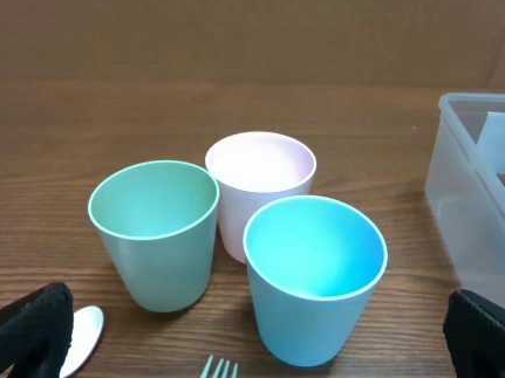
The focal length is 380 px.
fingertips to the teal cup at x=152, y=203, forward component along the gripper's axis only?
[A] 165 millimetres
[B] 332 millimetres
[A] 165 millimetres
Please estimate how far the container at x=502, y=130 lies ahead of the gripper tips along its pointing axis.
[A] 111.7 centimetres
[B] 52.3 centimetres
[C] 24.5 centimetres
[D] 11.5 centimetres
[C] 24.5 centimetres
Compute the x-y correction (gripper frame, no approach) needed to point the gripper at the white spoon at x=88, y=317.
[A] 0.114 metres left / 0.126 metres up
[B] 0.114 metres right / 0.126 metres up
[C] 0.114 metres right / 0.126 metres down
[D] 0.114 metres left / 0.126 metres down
[D] 0.114 metres left / 0.126 metres down
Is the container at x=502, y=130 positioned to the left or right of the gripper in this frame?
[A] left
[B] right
[B] right
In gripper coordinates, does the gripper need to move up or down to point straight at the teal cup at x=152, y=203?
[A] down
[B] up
[A] down
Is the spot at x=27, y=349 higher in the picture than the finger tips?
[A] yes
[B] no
[B] no
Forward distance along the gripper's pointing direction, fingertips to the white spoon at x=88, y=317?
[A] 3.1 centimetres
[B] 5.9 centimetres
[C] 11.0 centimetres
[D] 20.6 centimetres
[C] 11.0 centimetres
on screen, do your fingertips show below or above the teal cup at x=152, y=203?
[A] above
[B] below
[B] below
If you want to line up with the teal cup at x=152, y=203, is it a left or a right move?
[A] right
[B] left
[B] left
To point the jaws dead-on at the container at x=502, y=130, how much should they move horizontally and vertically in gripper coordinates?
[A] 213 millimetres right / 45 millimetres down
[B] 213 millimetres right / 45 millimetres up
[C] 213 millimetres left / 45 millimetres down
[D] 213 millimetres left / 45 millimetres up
[A] 213 millimetres right / 45 millimetres down
